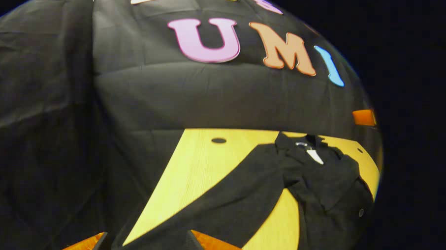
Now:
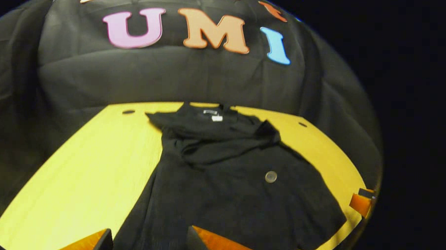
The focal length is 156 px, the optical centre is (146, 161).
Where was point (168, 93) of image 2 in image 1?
[251, 118]
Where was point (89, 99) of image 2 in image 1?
[161, 119]
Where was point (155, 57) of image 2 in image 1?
[235, 75]
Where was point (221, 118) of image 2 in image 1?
[315, 151]
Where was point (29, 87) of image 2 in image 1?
[85, 99]
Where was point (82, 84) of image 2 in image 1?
[153, 101]
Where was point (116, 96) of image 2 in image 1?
[193, 118]
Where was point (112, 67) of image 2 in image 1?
[190, 83]
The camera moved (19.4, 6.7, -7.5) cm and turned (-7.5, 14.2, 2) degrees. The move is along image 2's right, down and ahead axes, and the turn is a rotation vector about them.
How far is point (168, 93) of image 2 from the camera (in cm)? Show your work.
Same point in image 1: (251, 118)
Lens distortion: too large to triangulate
Depth by eye ~ 67.1 cm
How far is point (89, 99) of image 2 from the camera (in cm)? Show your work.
Same point in image 1: (161, 119)
Lens distortion: too large to triangulate
Depth by eye ~ 72.2 cm
